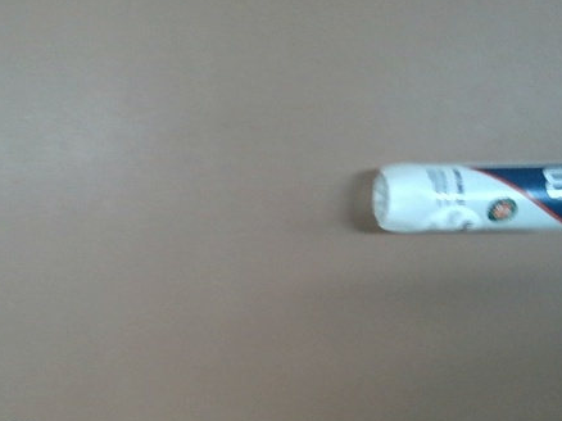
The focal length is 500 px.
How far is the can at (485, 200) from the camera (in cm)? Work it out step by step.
Actual span: about 6.8 cm
Endpoints: (485, 166), (485, 230)
Span in pixels = 230 - 166 = 64 px
Distance = focal length * actual span / span in pixels = 500 * 6.8 / 64 = 53.1 cm
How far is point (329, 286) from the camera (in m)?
0.612
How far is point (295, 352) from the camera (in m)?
0.629
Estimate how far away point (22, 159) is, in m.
0.593
